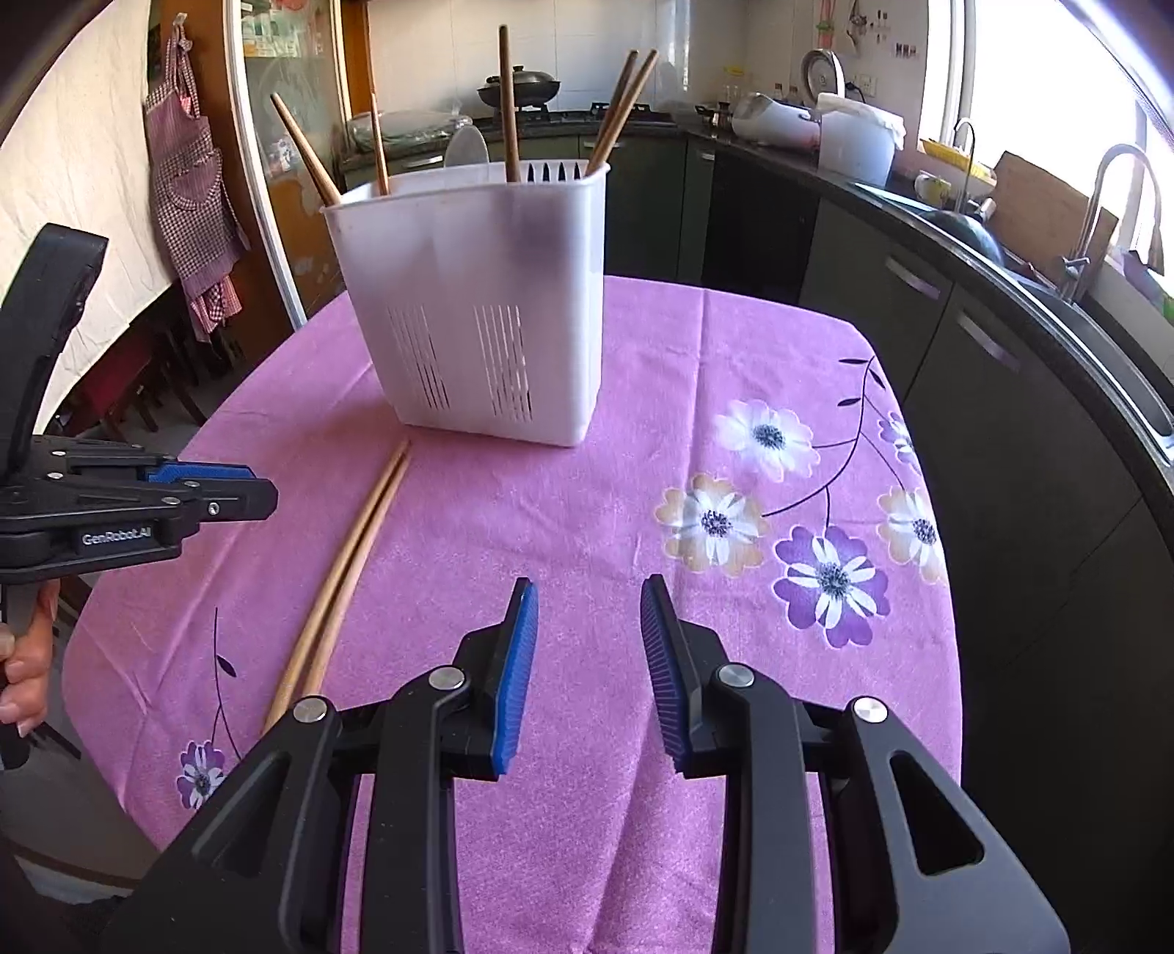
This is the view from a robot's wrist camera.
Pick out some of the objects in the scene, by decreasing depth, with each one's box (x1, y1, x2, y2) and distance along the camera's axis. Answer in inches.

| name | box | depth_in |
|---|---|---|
| gas stove | [475, 102, 673, 131] | 52.3 |
| purple floral tablecloth | [65, 279, 961, 954] | 10.4 |
| white plastic bucket | [324, 160, 608, 446] | 7.8 |
| wooden chopstick | [300, 448, 411, 696] | 7.3 |
| wooden chopstick | [264, 440, 409, 731] | 6.9 |
| wooden chopstick | [271, 92, 341, 206] | 6.7 |
| wooden chopstick | [586, 49, 658, 176] | 6.6 |

